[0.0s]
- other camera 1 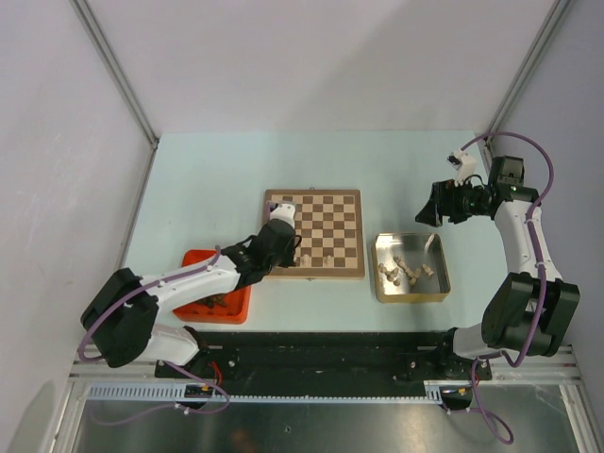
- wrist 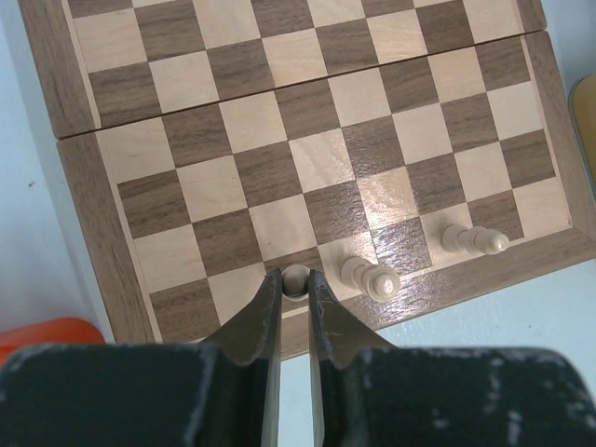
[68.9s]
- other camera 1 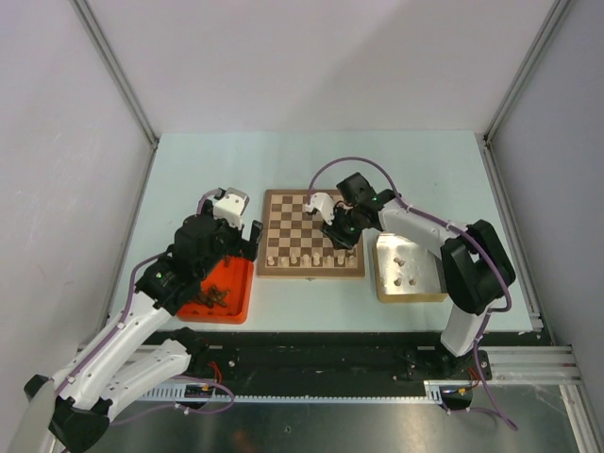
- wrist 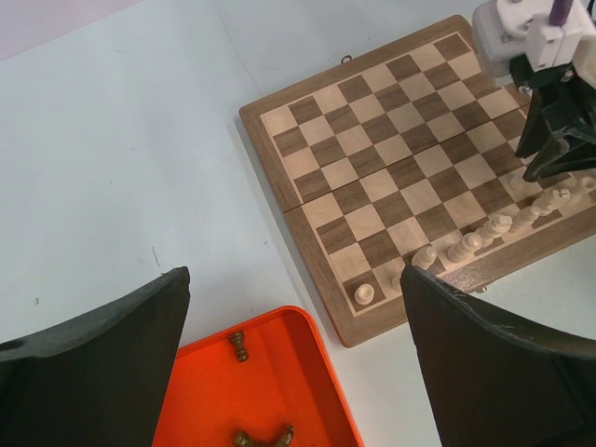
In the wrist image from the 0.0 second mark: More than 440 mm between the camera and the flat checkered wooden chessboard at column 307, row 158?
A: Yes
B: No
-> B
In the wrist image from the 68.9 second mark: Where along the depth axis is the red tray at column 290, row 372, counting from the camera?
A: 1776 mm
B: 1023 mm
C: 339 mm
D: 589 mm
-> C
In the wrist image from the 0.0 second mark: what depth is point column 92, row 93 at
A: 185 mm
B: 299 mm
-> A
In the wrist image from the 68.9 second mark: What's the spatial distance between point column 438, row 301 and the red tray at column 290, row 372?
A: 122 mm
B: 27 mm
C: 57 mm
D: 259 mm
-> D
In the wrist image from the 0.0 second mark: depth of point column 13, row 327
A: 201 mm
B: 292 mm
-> A
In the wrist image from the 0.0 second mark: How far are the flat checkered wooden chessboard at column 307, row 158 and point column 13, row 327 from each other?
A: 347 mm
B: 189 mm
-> B
